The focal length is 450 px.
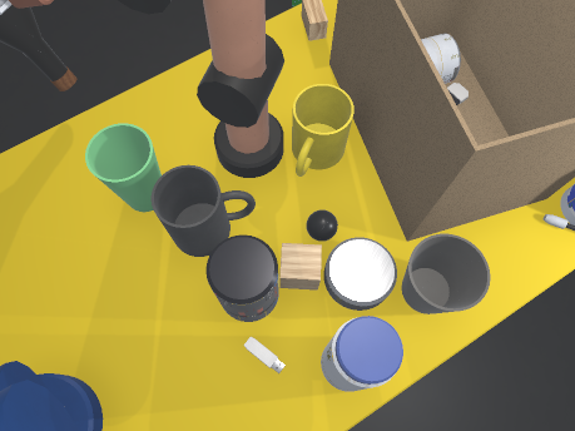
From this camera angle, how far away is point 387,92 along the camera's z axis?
0.520 meters

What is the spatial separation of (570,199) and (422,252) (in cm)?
22.3

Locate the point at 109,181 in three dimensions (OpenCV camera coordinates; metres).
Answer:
(-0.196, -0.038, 0.494)

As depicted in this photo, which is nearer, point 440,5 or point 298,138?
point 298,138

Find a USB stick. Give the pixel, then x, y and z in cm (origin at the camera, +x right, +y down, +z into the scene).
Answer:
(263, 355), at (-2.8, 16.4, 51.8)

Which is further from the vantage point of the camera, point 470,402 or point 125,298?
point 470,402

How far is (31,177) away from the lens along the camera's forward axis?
2.021 feet

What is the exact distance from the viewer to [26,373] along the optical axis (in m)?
0.399

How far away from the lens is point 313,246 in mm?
530

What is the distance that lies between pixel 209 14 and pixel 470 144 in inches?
9.82

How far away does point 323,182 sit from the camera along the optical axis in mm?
617

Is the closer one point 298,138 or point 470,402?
point 298,138

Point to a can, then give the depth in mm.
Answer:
[244,277], 450 mm

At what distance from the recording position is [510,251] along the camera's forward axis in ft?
1.905

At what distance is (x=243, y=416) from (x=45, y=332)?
0.261 meters

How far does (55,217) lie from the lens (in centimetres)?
59.3

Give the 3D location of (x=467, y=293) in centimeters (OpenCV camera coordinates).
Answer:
(20.3, 8.9, 50.8)

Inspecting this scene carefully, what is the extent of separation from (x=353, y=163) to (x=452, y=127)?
22.9cm

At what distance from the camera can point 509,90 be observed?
621mm

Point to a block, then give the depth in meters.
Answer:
(300, 266), 0.520 meters
